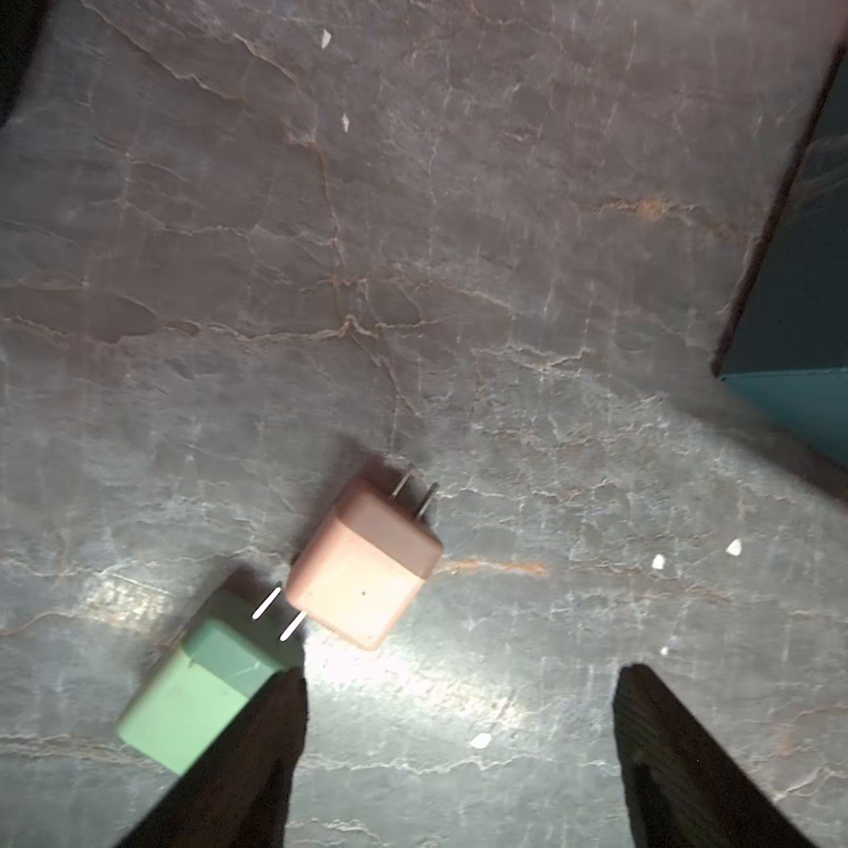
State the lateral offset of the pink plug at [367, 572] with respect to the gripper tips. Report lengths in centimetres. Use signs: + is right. -3.3
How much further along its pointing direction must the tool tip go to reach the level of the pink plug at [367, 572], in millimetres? 68
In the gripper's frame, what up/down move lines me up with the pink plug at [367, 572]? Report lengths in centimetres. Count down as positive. 3.5
